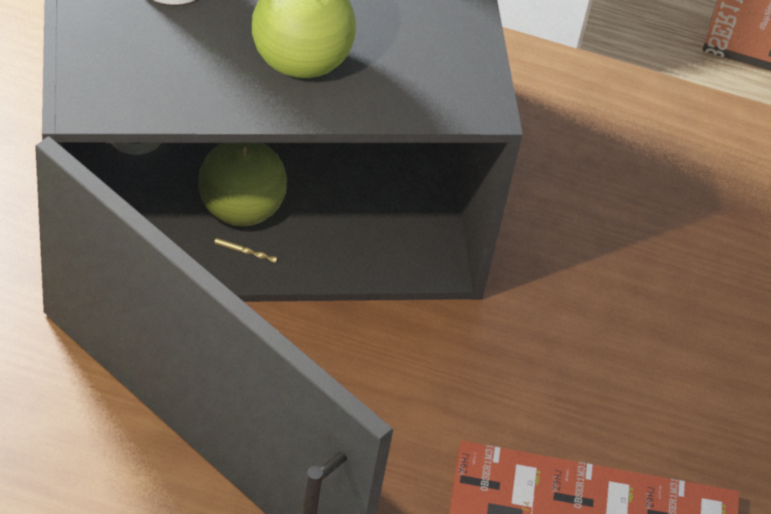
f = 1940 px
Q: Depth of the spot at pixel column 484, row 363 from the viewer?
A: From where the picture was taken, the spot at pixel column 484, row 363 is about 5.5 ft away.
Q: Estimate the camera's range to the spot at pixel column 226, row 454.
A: The spot at pixel column 226, row 454 lies at roughly 5.0 ft from the camera.
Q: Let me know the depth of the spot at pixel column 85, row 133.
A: The spot at pixel column 85, row 133 has a depth from the camera of 4.9 ft.
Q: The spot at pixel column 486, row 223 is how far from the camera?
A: The camera sees the spot at pixel column 486, row 223 at a depth of 5.4 ft.
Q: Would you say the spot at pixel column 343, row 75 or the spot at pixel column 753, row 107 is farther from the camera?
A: Measured from the camera, the farther of the spot at pixel column 343, row 75 and the spot at pixel column 753, row 107 is the spot at pixel column 753, row 107.
